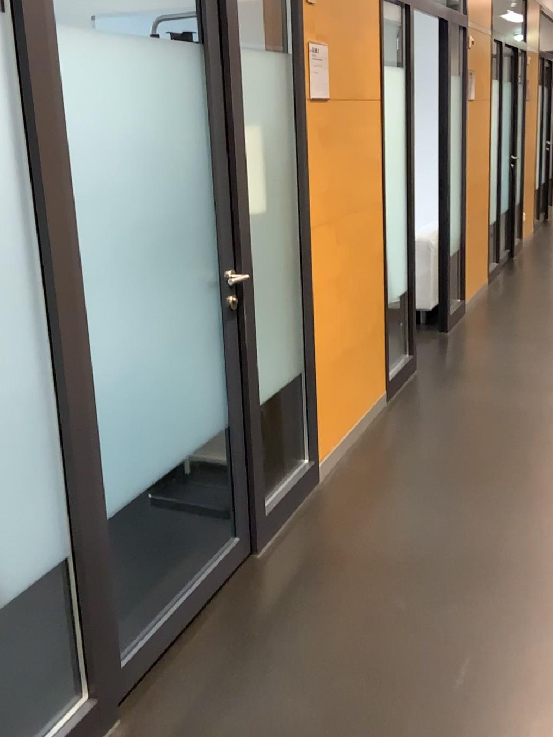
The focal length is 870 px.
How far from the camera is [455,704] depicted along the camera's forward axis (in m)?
2.32

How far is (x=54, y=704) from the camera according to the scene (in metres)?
2.38

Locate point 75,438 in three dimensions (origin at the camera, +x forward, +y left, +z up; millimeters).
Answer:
(2081, 473, -165)

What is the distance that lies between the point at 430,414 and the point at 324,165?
152 cm

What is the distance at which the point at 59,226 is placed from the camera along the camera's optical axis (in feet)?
6.42

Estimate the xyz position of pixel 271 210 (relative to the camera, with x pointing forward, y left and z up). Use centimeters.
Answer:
(320, 2, 59)

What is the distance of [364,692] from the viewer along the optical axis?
2.38m

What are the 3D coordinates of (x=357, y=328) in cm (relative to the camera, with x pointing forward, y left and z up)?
(416, -39, 19)

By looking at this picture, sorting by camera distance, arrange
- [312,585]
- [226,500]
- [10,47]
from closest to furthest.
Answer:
[10,47]
[312,585]
[226,500]

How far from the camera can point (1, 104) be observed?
1.83 meters

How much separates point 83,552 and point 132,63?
4.08ft

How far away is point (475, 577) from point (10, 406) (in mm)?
1699

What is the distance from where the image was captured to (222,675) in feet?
8.15

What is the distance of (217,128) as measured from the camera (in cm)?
270

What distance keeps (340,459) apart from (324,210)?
1.14 meters

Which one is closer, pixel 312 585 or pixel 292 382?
pixel 312 585

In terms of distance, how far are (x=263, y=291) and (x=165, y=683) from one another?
1.38 m

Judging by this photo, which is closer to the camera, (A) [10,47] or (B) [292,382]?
(A) [10,47]

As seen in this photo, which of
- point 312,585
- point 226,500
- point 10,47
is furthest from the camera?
point 226,500

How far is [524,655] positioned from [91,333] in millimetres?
1504

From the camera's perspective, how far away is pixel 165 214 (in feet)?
8.15

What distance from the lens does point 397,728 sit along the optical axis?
224 centimetres
